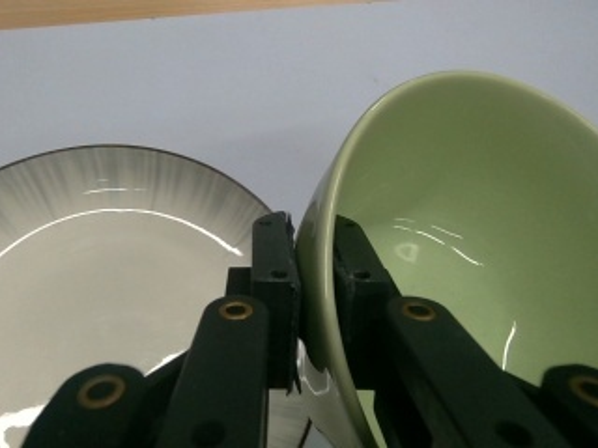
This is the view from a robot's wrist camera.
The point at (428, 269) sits 155 mm from the camera.
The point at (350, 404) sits 66 mm from the camera.
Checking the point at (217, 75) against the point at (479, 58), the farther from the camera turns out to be the point at (479, 58).
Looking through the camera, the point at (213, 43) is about 300 mm away.
